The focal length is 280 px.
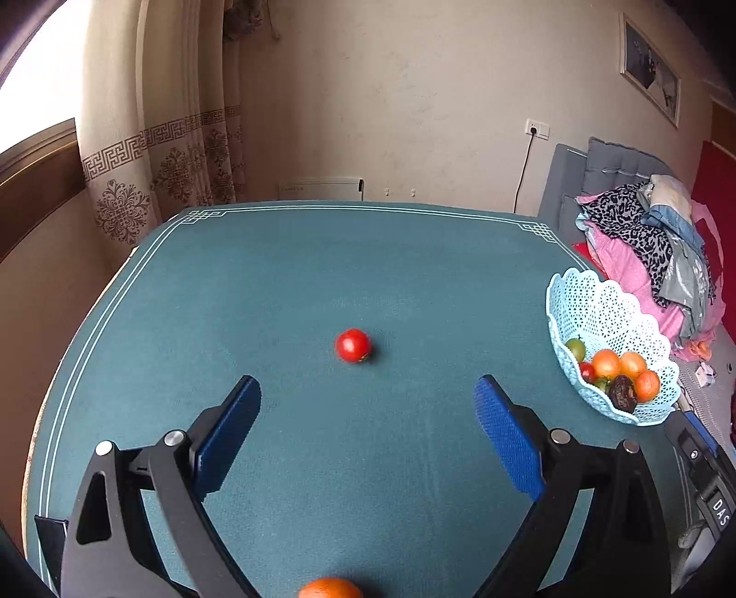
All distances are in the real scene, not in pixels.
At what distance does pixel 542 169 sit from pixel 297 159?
1.404 meters

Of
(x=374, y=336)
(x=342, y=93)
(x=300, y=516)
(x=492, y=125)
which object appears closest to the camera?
(x=300, y=516)

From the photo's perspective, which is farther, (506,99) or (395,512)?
(506,99)

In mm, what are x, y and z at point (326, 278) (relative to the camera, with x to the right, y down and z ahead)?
(-44, -27, 326)

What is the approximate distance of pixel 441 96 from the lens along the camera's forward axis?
1072 mm

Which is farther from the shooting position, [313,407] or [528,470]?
[313,407]

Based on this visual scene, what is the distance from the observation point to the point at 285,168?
1.266 meters

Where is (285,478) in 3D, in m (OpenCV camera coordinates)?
(-0.056, 0.125, 0.168)

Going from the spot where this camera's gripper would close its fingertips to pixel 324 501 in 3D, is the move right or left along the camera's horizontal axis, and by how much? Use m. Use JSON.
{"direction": "left", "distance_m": 0.028}

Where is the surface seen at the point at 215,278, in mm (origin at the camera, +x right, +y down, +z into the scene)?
(-181, -28, 309)

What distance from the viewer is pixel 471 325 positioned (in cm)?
28.9

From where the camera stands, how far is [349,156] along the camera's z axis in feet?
4.147

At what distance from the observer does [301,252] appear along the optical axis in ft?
1.188

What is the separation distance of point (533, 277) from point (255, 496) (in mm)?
426

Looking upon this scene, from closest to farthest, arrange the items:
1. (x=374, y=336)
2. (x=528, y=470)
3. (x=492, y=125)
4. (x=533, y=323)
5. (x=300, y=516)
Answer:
(x=528, y=470), (x=300, y=516), (x=374, y=336), (x=533, y=323), (x=492, y=125)

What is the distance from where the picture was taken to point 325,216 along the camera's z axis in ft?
1.460

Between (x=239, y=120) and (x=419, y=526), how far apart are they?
1448 millimetres

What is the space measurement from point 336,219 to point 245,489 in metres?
0.393

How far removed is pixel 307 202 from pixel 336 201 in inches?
2.10

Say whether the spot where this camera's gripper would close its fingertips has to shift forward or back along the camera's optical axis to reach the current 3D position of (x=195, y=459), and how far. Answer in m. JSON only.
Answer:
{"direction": "back", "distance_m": 0.071}

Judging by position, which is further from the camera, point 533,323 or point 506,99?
point 506,99

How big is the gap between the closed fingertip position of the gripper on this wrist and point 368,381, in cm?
10.8

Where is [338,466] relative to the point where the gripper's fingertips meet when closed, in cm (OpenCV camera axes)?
(-1.8, 8.3, 4.8)

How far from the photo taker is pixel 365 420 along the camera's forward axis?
0.208 metres

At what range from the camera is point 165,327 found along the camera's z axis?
0.814 ft

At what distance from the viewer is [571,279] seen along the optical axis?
0.281 meters

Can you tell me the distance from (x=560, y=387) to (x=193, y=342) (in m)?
0.373
